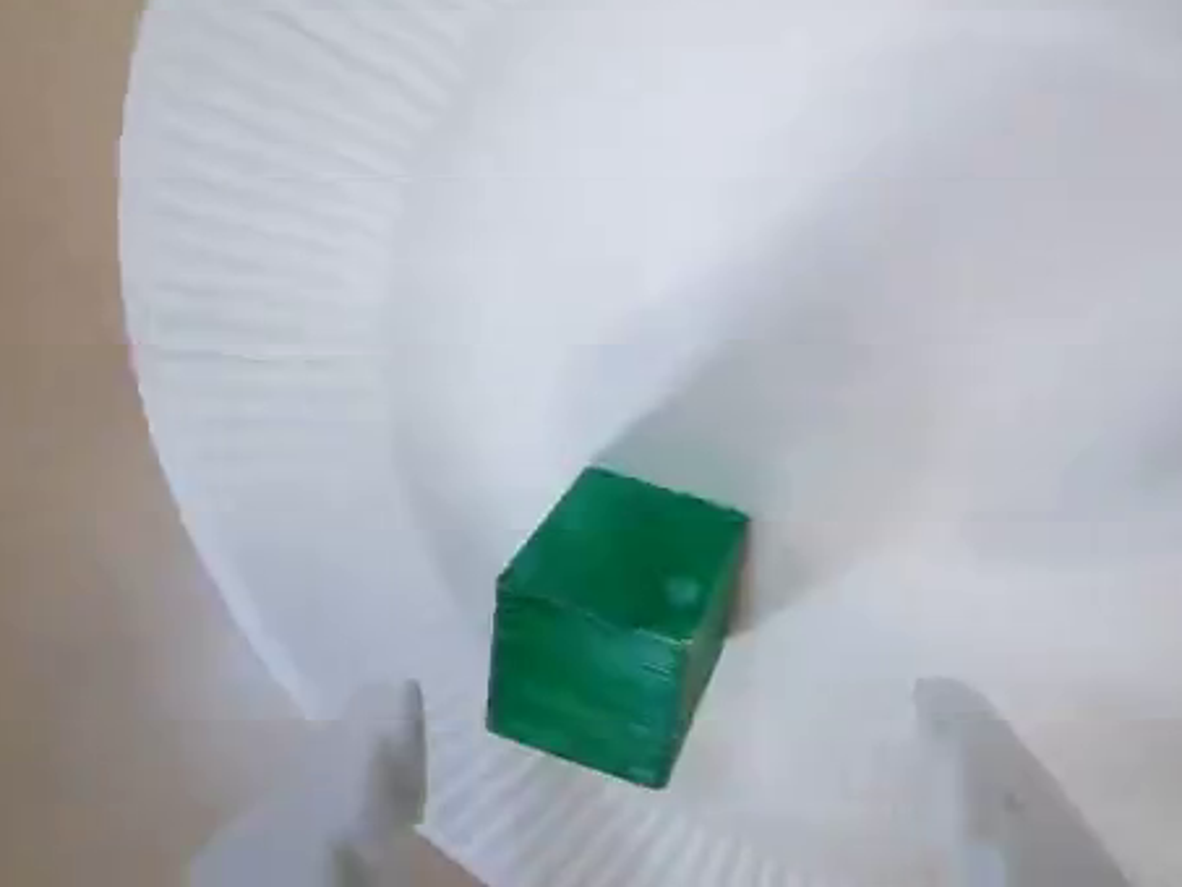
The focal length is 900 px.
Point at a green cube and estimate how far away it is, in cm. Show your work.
Location: (614, 627)
Edges: (561, 757), (653, 482)
Span in pixels = √((653 − 561)² + (757 − 482)²) = 290 px
True span ≈ 3.2 cm
Depth = focal length × true span ÷ span in pixels = 900 × 3.2 ÷ 290 = 9.9 cm
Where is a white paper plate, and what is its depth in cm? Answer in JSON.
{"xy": [270, 288], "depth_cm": 10.9}
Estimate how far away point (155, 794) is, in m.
0.175
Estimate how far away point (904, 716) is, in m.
0.126
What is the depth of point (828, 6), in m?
0.089
